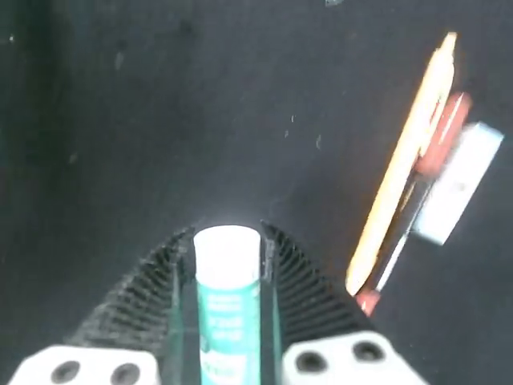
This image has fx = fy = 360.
Tell me the distance from the viewpoint to the white eraser.
A) 11cm
B) 19cm
C) 7cm
D) 4cm
Answer: B
What's the grasp width for the white eraser?
A) 5cm
B) 2cm
Answer: B
real length of the white eraser?
A) 3cm
B) 7cm
Answer: B
Work out how far the red pen @ (440,144) is from the camera's viewpoint.
A) 19cm
B) 9cm
Answer: A
